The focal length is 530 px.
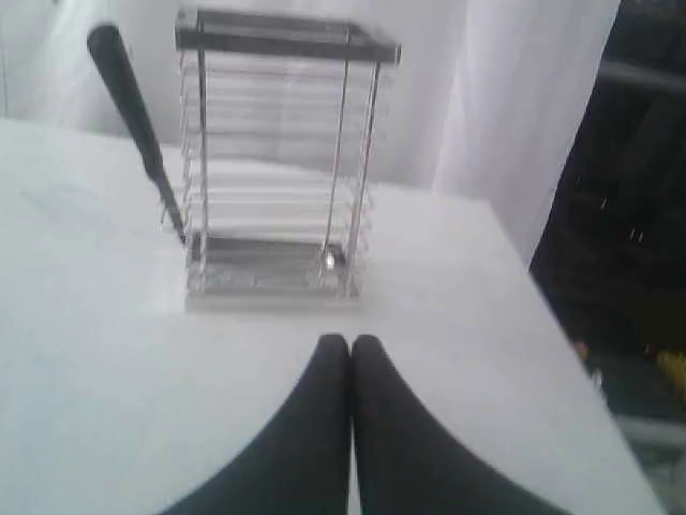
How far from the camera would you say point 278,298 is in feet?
1.547

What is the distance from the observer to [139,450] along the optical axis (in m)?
0.309

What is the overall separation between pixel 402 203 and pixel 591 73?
0.294 meters

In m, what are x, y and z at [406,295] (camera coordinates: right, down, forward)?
(0.065, 0.063, 0.526)

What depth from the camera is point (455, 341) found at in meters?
0.476

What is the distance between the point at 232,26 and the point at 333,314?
250 mm

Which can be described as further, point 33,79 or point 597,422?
point 33,79

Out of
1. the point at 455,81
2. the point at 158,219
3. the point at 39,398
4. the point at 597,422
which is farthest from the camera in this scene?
the point at 455,81

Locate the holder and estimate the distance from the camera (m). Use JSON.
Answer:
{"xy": [279, 161], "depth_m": 0.793}

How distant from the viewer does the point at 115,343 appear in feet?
1.247

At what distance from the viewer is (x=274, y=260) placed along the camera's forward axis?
52.1cm

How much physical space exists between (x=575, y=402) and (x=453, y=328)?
0.115m

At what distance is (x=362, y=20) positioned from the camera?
27.09 inches

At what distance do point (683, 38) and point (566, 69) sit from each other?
2.465ft

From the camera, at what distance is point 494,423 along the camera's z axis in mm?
396

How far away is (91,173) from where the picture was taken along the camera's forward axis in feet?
1.995

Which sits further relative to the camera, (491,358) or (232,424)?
(491,358)

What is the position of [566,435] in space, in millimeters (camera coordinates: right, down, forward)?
(169, 153, 402)
